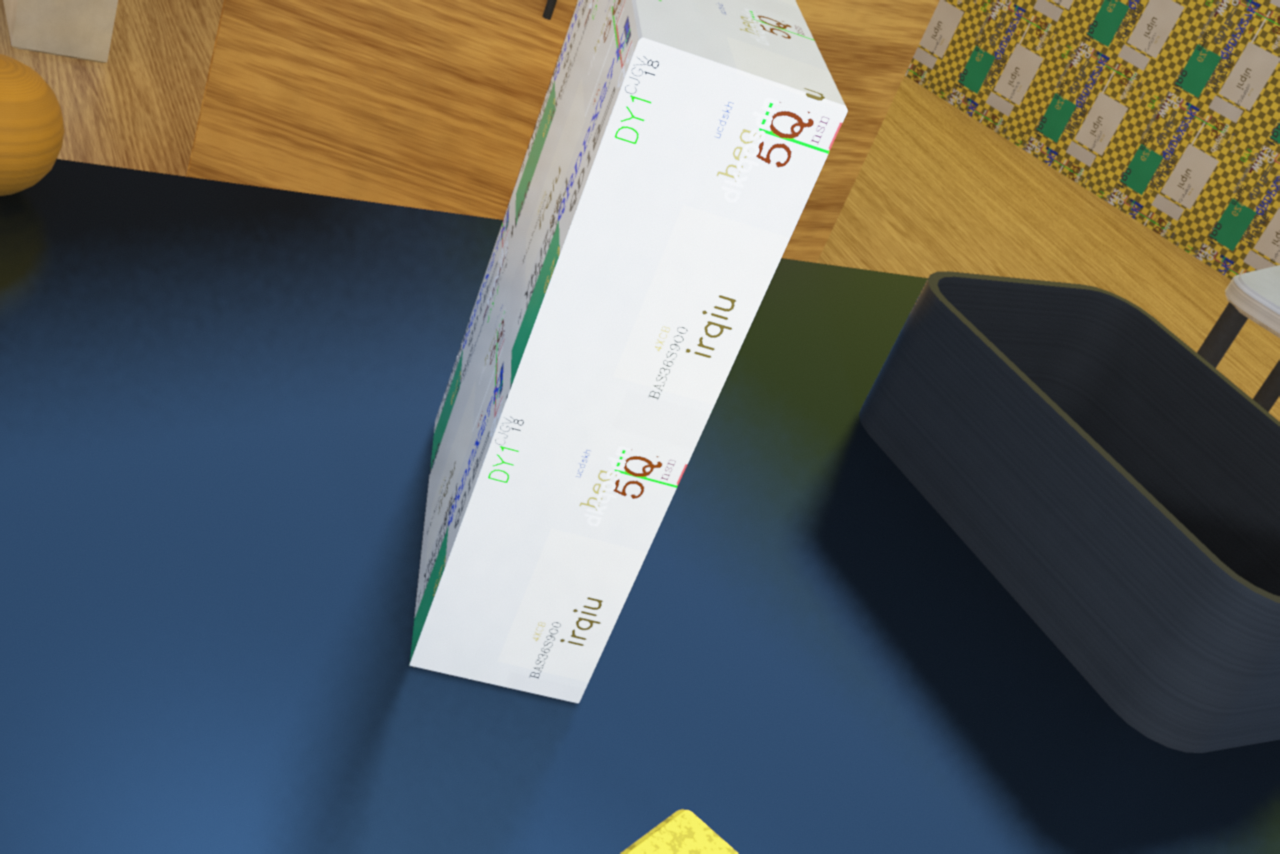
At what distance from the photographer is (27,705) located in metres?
0.417

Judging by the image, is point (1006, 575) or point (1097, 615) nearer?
point (1097, 615)

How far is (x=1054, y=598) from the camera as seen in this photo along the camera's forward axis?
63.2 cm

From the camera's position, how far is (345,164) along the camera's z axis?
1876 mm

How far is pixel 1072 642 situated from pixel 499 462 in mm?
299

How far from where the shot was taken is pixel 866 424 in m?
0.733

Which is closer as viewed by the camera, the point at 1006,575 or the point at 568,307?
the point at 568,307

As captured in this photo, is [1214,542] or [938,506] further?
[1214,542]

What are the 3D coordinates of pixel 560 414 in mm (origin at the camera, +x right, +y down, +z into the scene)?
(-23, -4, 433)

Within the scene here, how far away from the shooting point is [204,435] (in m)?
0.545

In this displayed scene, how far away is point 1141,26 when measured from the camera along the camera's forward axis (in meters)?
3.362

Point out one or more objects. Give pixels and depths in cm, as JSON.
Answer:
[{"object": "bin", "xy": [1084, 509], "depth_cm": 62.0}]

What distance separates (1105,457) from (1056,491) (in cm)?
2.9

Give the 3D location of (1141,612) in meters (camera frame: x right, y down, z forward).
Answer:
(0.201, 0.074, 0.595)

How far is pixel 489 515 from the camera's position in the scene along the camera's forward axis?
1.481 ft

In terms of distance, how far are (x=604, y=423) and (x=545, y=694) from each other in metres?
0.108

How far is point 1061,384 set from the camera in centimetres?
81.0

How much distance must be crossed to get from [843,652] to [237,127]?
1.476 metres
